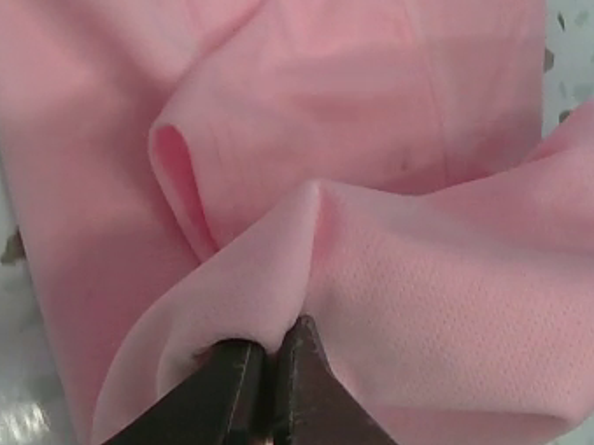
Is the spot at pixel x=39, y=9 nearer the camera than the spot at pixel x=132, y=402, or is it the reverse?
the spot at pixel x=132, y=402
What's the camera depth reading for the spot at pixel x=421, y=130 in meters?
0.271 metres
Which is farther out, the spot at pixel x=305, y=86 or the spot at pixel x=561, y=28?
the spot at pixel x=561, y=28
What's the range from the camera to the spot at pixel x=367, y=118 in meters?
0.258 metres
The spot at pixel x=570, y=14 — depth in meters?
0.345 metres
